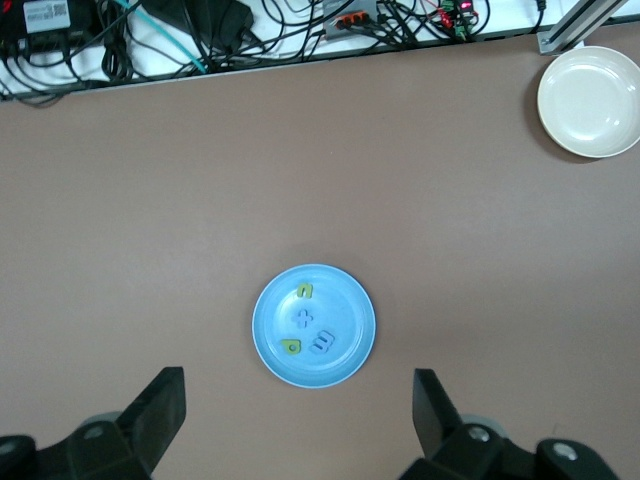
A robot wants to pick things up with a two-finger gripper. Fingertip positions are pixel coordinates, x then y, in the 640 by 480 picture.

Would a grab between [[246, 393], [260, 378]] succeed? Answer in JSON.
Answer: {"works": false, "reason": "misses"}

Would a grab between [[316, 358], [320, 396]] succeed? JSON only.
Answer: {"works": true}

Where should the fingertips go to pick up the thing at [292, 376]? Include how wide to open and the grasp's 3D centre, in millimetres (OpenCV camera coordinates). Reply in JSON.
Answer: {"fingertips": [[247, 322], [270, 322]], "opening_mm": 38, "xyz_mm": [-108, 131, 647]}

